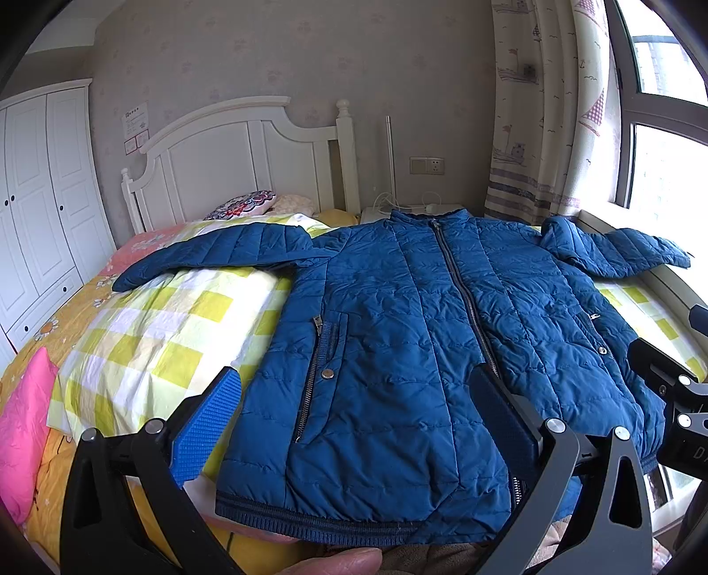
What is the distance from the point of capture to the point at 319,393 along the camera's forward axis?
0.858 feet

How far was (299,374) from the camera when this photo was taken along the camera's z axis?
286mm

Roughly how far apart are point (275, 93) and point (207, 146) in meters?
0.453

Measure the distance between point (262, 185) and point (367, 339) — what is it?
1.239 meters

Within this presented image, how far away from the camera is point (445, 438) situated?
194 mm

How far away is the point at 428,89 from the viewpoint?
0.996 metres

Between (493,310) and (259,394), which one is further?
(493,310)

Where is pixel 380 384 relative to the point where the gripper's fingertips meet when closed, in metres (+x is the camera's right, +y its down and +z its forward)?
(0.026, 0.052, 0.125)

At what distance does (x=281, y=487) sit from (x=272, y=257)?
390mm

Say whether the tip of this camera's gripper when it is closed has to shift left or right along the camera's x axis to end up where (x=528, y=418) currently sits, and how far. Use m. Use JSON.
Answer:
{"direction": "right", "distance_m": 0.056}

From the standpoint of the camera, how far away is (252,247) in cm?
49.5

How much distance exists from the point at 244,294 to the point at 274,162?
3.446ft

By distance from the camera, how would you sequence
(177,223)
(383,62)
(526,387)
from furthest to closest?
1. (177,223)
2. (383,62)
3. (526,387)

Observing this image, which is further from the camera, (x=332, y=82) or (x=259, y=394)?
(x=332, y=82)

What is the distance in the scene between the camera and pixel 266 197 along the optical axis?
1110mm

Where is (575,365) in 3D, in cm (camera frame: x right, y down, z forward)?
(25.3, 8.1, 22.9)

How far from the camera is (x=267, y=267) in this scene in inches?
18.92

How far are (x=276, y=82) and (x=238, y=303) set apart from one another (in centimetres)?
122.0

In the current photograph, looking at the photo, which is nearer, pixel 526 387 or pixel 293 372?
pixel 526 387

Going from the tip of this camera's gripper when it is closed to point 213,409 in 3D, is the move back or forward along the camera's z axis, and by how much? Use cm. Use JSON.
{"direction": "back", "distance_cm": 4.6}

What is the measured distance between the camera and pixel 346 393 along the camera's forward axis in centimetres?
25.5

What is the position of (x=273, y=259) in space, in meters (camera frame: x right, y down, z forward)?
(-0.146, -0.063, 0.477)

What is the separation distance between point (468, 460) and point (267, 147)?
1.410 metres

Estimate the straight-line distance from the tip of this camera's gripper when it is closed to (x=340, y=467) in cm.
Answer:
12.1

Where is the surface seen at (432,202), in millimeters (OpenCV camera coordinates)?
(399, -472, 1310)

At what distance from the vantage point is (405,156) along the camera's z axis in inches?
47.06

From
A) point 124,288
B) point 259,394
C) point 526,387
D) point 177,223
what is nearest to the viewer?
point 526,387
